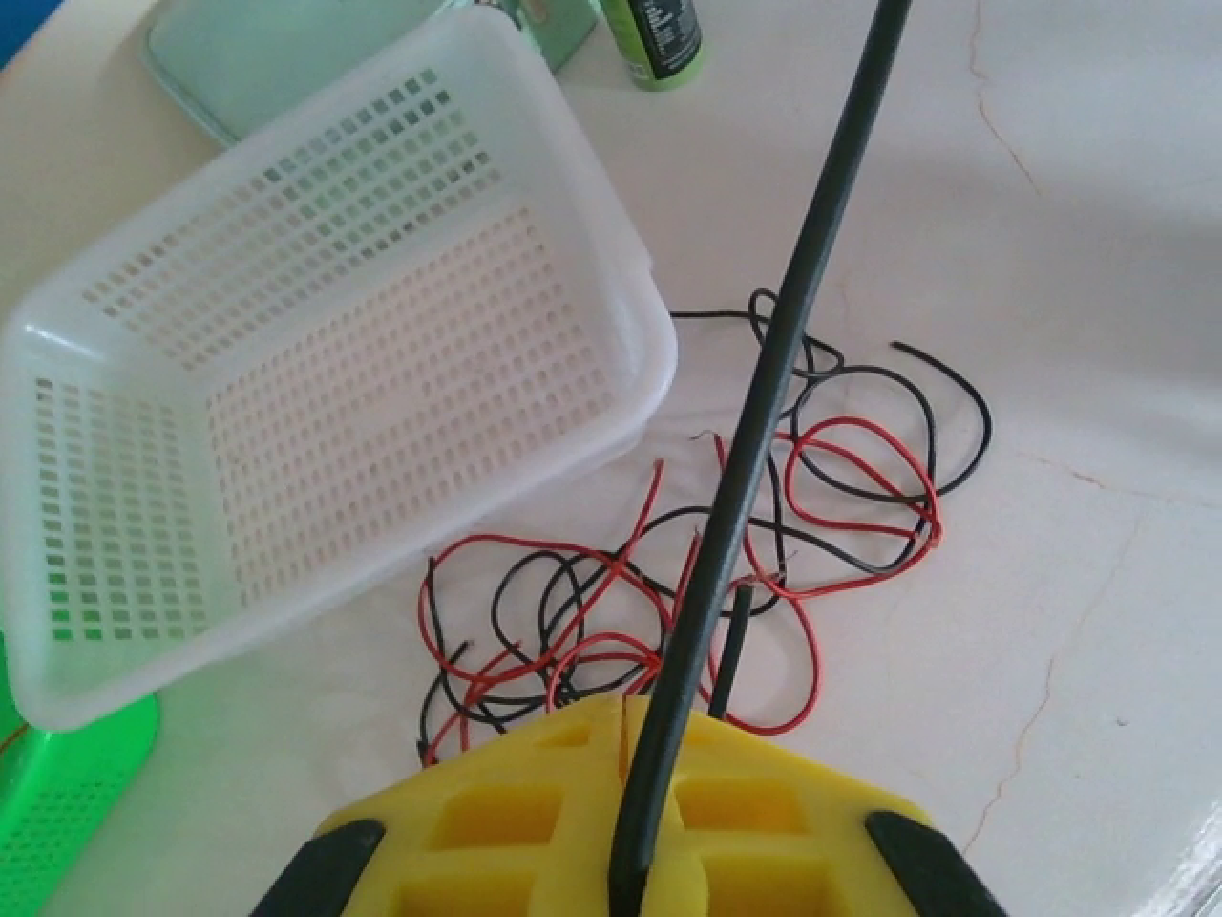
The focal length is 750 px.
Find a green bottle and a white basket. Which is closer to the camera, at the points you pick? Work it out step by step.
Green bottle: pixel (659, 39), depth ~ 42.4 cm
White basket: pixel (388, 319), depth ~ 46.7 cm
Depths: 42.4 < 46.7
Closer to the camera: green bottle
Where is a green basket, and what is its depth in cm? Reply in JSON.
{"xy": [62, 778], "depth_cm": 35.5}
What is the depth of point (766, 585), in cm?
34.5
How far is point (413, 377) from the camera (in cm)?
44.7
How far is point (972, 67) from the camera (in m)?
0.397
